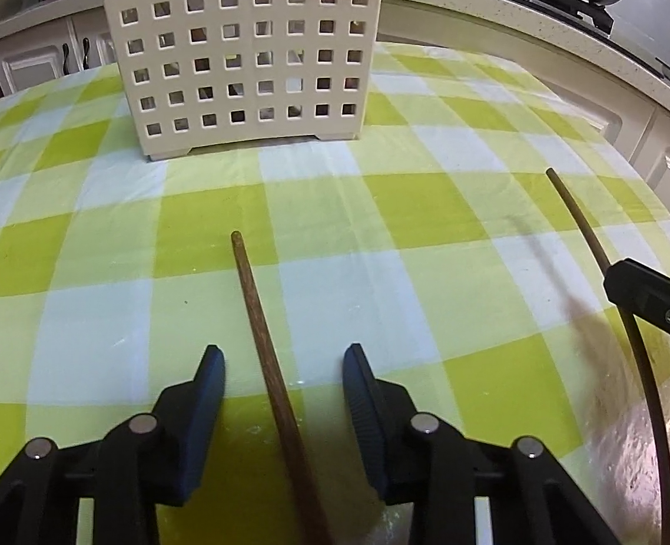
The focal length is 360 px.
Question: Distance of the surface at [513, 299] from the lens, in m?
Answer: It's roughly 0.161 m from the lens.

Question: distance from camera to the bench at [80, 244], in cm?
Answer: The depth is 15.2 cm.

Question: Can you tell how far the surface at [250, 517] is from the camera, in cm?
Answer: Approximately 9.4 cm.

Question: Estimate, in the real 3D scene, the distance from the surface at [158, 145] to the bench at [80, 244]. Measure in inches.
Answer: It comes to 3.0 in.

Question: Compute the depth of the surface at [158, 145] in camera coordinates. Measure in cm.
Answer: 18.9 cm from the camera.

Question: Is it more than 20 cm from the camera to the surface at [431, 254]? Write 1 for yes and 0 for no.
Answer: 0

